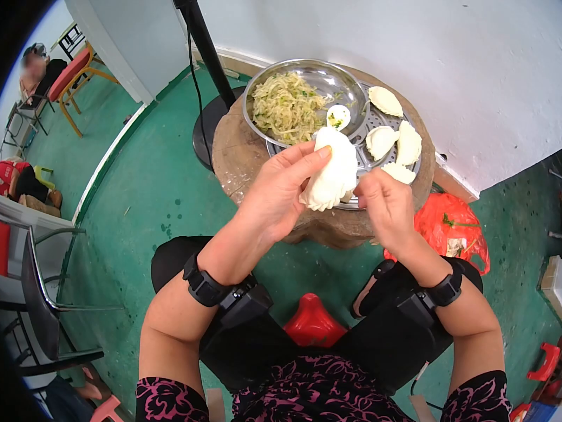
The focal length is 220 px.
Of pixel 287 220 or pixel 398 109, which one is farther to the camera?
pixel 398 109

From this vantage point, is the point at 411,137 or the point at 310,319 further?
the point at 310,319

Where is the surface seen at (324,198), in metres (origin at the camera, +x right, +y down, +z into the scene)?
(0.044, -0.013, 0.217)

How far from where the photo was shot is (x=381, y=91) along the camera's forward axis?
1.209ft

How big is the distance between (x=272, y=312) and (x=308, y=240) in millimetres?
273

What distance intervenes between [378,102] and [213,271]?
0.417m

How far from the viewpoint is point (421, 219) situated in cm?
62.2

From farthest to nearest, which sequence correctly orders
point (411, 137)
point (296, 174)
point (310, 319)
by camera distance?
point (310, 319) → point (411, 137) → point (296, 174)

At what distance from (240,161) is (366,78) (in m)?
0.355

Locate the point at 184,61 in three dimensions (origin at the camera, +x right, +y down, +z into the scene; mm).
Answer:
(-529, -761, 841)

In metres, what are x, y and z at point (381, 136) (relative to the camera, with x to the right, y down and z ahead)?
(0.175, -0.134, 0.339)

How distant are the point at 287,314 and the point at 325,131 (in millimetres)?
620

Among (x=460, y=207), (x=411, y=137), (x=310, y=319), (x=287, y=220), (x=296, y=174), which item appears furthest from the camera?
(x=460, y=207)

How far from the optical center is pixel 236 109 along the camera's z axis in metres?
0.399

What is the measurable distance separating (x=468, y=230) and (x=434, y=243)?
0.591 ft

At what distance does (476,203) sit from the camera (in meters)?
0.689

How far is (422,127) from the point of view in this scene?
36.6cm

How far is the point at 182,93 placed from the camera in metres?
0.906

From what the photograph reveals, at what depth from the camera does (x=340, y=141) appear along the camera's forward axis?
0.678ft

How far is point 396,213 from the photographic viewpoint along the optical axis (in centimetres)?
19.9

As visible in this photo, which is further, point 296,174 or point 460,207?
point 460,207

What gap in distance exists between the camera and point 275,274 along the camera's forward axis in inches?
26.77

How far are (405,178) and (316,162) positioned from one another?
0.227 meters
